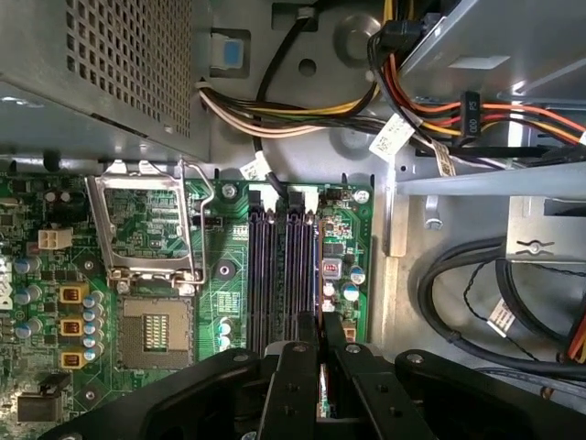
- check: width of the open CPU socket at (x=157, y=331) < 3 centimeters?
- nope
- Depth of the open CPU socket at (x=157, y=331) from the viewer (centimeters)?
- I'd estimate 20.2 centimeters.
